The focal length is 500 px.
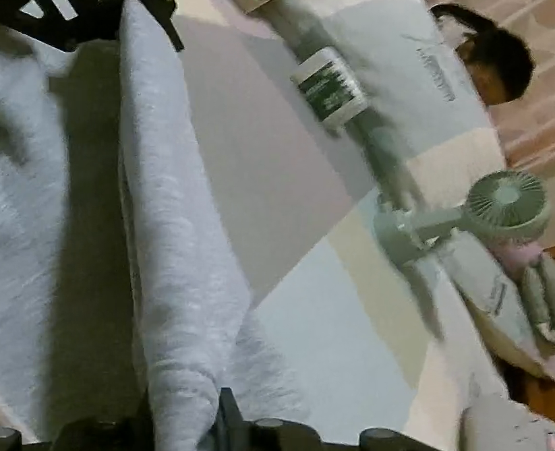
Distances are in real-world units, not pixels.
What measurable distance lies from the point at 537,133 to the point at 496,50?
1190 millimetres

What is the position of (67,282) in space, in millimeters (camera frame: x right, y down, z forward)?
(-76, 20, 171)

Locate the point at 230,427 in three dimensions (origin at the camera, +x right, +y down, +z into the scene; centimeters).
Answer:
(-0.9, 4.2, 9.8)

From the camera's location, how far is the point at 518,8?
81.21 inches

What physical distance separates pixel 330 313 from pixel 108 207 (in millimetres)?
216

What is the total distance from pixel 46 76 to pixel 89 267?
0.10m

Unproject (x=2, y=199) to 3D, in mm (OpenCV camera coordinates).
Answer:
(-99, -11, 164)

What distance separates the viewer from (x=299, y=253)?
0.38 m

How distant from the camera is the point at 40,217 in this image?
173mm

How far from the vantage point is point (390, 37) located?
2.353ft

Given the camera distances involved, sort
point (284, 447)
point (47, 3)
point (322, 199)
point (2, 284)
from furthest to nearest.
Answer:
point (322, 199)
point (47, 3)
point (2, 284)
point (284, 447)

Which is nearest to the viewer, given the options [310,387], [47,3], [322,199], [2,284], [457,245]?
[2,284]

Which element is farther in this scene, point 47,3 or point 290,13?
point 290,13

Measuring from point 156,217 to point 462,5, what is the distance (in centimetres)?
246.7

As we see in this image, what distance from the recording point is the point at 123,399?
0.556 feet

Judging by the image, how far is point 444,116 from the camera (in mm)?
713

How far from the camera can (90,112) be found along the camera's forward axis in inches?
9.18

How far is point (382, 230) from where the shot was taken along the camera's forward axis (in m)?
0.58

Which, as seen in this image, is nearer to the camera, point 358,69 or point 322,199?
point 322,199

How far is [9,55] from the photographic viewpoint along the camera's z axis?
198 millimetres

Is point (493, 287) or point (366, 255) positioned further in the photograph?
point (493, 287)

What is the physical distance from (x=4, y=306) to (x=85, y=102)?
12.6 centimetres

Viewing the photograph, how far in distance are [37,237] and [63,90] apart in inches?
3.63
